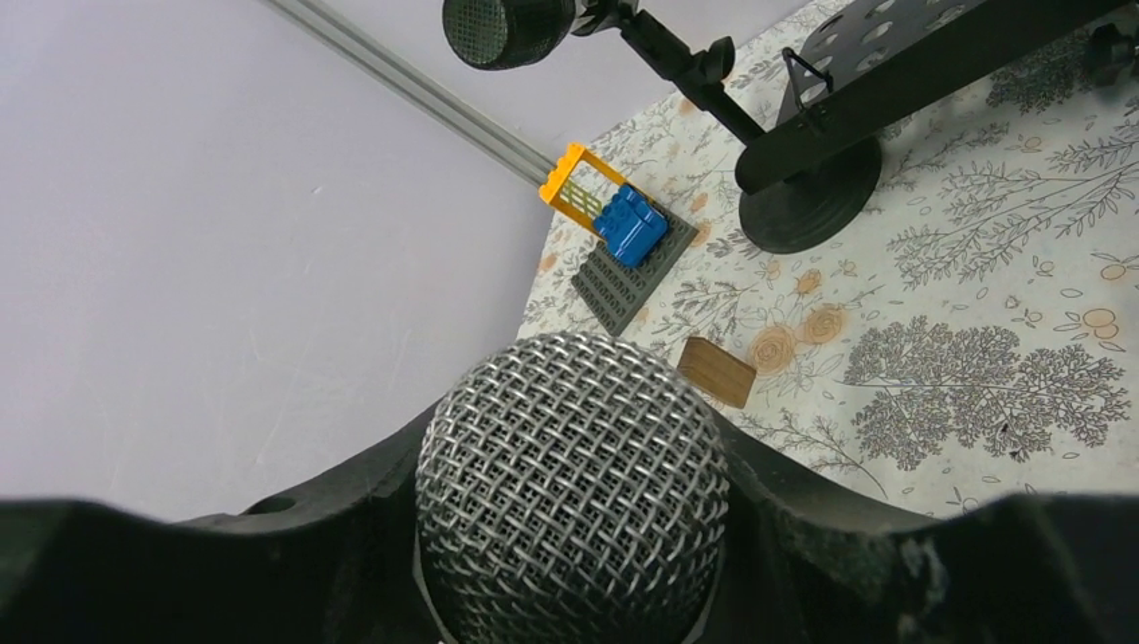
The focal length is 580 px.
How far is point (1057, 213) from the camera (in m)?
0.301
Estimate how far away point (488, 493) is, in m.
0.082
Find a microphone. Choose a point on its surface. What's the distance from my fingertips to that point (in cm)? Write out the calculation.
Where the fingertips would meet: pixel (571, 400), depth ≈ 14.9 cm
Microphone: pixel (571, 472), depth ≈ 8.2 cm
Forward = object depth - fingertip depth = 8.2 - 14.9 = -6.7 cm
Right of the fingertips ≈ 0.0 cm
Down from the fingertips ≈ 0.2 cm
Straight-line distance = √(forward² + right² + down²) = √((-6.7)² + 0.0² + 0.2²) = 6.7 cm
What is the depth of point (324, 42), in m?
0.698
